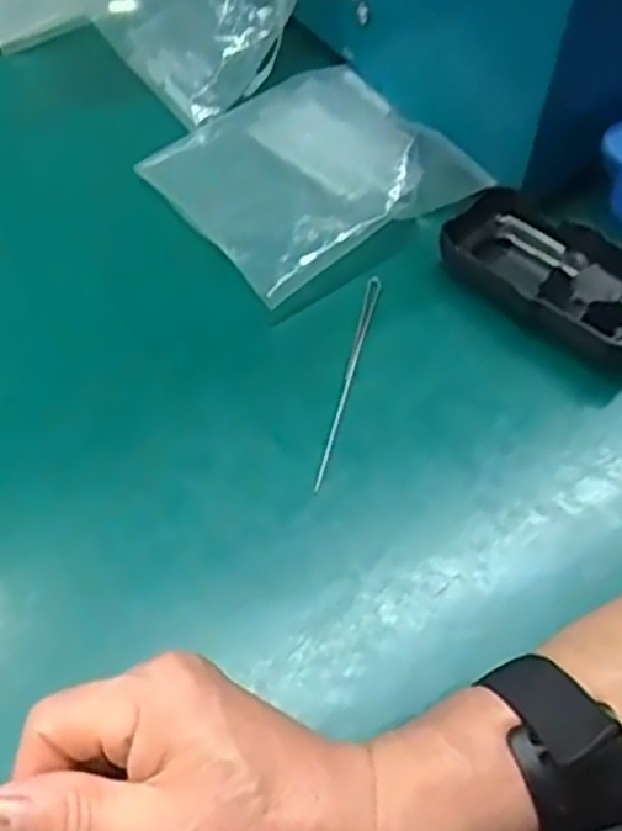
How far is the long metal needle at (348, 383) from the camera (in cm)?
44.7
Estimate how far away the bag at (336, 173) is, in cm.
50.9
